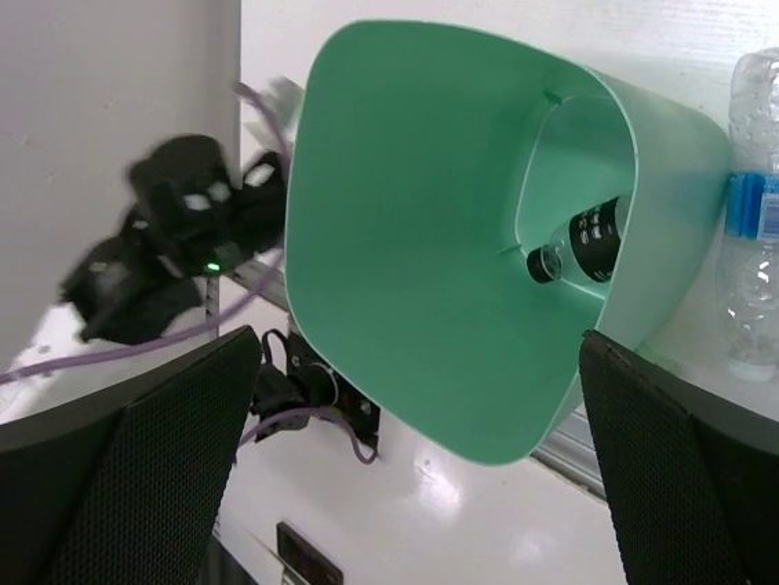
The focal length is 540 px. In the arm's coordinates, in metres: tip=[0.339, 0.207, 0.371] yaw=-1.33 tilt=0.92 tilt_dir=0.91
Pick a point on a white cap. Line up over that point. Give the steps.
White cap: at (746, 371)
Going straight down, the gripper lands at: (699, 231)
Error right in the image: about 0.032 m
Error up in the image: about -0.108 m
Image right, in the arm's axes = (cos(yaw), sin(yaw)) = (cos(-1.33), sin(-1.33)) = (0.238, -0.971)
Image up, in the arm's axes = (-sin(yaw), cos(yaw)) = (0.971, 0.238)
Move = error right * image right + error up * image up = 0.032 * (0.238, -0.971) + (-0.108) * (0.971, 0.238) = (-0.097, -0.057) m
Target = tip + move = (0.339, 0.207) + (-0.097, -0.057) = (0.242, 0.150) m
Length of the move = sqrt((-0.097)^2 + (-0.057)^2) = 0.113 m
Lined up before the move (within 0.02 m)? 0.113 >= 0.02, so no
